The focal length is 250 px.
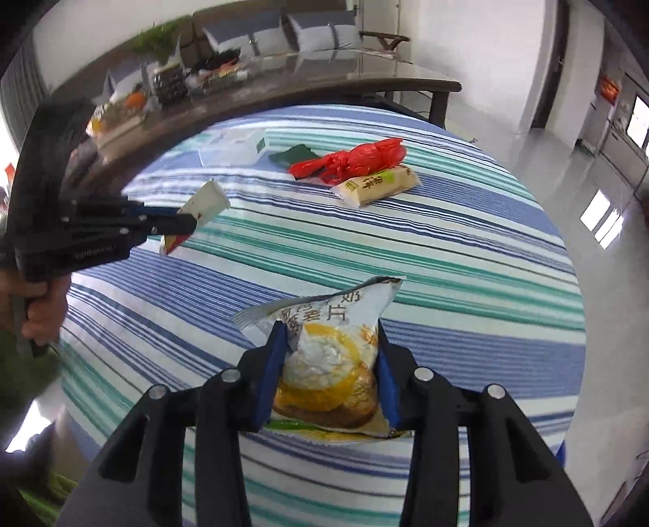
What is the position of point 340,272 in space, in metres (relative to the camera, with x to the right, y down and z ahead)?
(0.013, 0.002, 0.201)

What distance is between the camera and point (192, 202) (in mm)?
201

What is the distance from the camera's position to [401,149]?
0.794ft

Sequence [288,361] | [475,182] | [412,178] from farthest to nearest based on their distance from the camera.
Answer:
[475,182]
[412,178]
[288,361]

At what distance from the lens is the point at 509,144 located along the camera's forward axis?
53.91 inches

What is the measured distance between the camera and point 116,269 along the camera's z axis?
209 mm

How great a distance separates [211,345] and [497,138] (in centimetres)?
218.7

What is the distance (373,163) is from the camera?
9.39 inches

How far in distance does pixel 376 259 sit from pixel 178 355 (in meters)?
0.18

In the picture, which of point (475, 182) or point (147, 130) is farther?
point (147, 130)

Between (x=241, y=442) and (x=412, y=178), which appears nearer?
(x=241, y=442)

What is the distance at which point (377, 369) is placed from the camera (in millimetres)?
94

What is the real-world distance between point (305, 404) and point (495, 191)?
340 millimetres

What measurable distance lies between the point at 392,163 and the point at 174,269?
24.6cm

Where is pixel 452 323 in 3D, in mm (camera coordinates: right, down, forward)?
(98, 42, 172)

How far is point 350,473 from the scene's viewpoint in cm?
11.5

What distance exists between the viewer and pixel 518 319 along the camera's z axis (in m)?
0.17

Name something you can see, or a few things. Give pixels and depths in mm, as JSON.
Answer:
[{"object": "glossy crinkled snack packet", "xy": [324, 356], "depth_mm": 94}]
